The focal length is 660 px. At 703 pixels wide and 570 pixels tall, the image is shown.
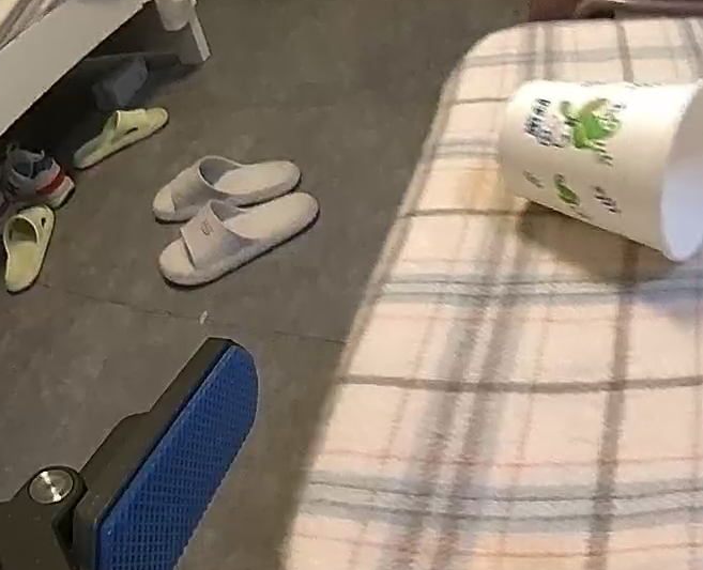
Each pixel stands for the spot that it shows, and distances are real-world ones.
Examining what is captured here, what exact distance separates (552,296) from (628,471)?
8.0cm

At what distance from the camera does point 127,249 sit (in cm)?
122.7

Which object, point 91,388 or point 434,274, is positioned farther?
point 91,388

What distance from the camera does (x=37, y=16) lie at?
1191 millimetres

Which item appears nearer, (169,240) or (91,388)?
(91,388)

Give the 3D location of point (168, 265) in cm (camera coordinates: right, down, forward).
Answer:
(-31.7, -2.3, 111.1)

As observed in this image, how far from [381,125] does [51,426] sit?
85.0 centimetres

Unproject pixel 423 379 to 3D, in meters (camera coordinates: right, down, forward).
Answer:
(0.025, 0.034, 0.239)

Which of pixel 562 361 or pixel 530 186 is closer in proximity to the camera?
pixel 562 361

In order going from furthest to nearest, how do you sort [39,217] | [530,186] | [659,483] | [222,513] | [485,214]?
[39,217] > [222,513] > [485,214] > [530,186] > [659,483]

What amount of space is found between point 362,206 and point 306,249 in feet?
0.425

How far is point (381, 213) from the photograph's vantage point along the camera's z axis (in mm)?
1114

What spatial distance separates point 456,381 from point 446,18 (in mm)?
1542

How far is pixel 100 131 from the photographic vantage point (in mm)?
1559

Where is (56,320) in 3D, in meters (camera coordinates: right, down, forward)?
(-0.554, 0.086, 1.144)

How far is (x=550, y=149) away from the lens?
0.240 metres

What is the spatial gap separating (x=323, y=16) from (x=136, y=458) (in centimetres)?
185.2

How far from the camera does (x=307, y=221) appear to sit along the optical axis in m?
1.122

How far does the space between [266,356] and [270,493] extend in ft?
0.719

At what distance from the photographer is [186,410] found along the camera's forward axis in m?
0.098

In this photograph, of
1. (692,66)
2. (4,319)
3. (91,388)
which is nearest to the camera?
(692,66)

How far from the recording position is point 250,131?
141.6 centimetres

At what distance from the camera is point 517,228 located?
278 millimetres
